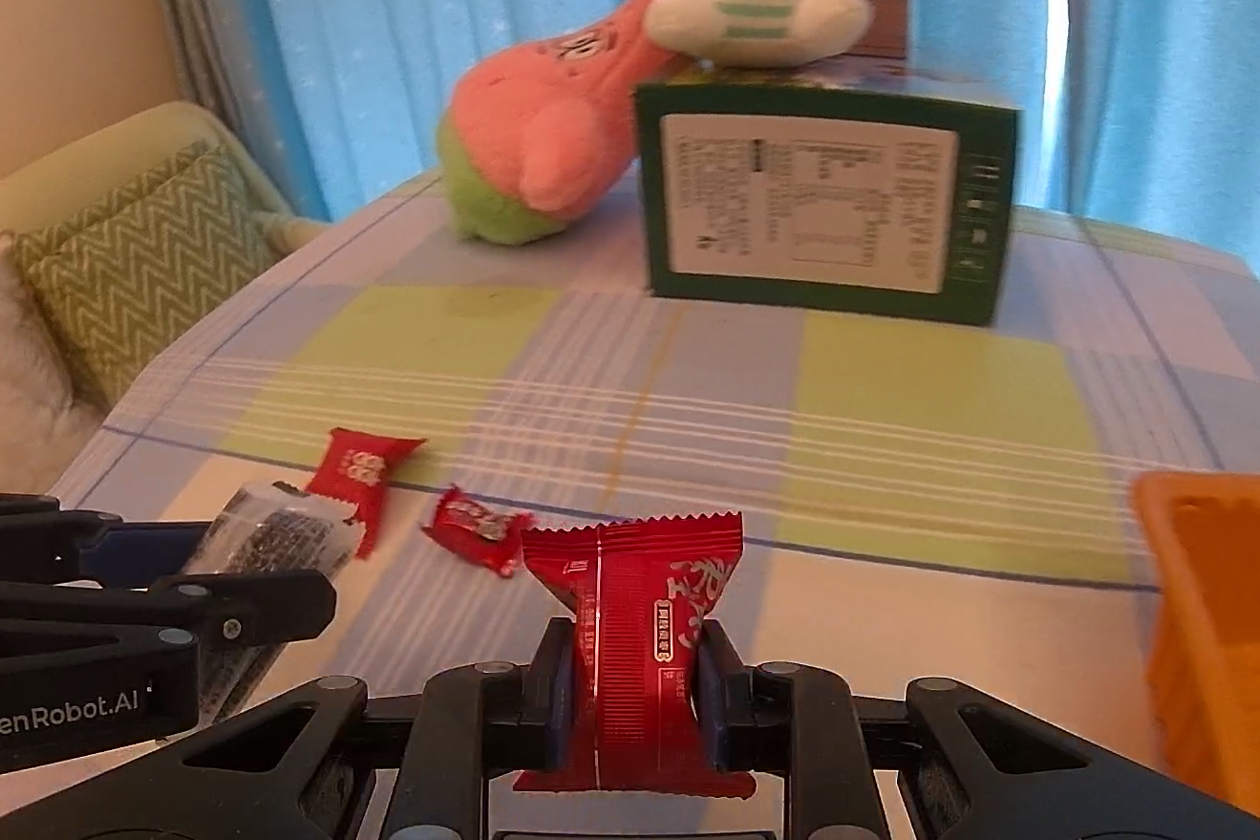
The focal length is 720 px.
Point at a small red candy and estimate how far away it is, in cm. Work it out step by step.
Pixel: (471, 528)
Endpoints: (466, 560), (486, 504)
Span in pixels = √((486 - 466)² + (560 - 504)²) = 59 px
Physical span ≈ 2.3 cm
Depth = focal length × physical span / span in pixels = 720 × 2.3 / 59 = 28.1 cm
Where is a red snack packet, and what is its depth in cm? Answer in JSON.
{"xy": [641, 646], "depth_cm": 12.7}
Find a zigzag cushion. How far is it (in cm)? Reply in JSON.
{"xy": [148, 252], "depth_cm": 87.3}
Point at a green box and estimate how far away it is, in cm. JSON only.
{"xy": [824, 204], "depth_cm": 34.6}
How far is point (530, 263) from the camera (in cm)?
46.1
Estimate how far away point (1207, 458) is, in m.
0.267
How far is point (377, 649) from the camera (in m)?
0.243
